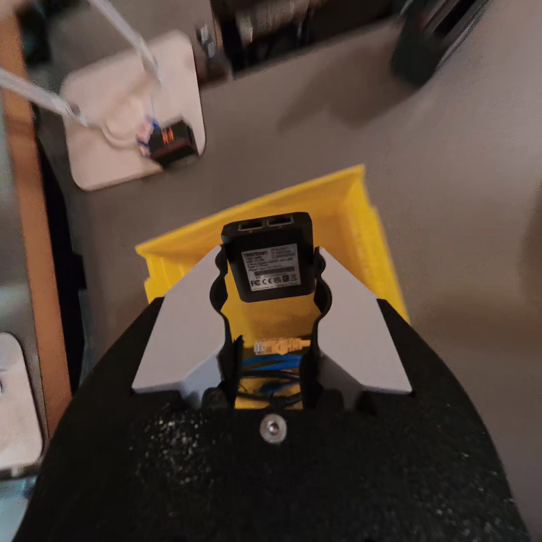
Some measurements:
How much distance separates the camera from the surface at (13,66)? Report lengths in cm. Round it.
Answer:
The surface at (13,66) sits about 31 cm away.
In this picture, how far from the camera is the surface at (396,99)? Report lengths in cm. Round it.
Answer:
Depth: 26 cm.
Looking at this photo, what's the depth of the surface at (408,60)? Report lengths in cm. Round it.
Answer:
The surface at (408,60) sits about 23 cm away.
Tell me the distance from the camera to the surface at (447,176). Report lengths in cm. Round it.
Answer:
The camera is 25 cm from the surface at (447,176).
